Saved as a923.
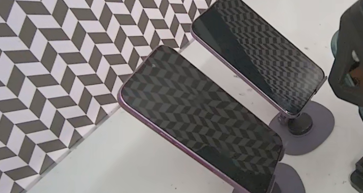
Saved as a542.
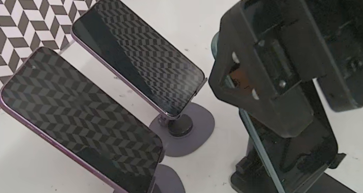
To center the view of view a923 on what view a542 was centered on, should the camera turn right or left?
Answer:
right
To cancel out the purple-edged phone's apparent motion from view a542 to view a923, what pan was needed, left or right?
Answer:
right
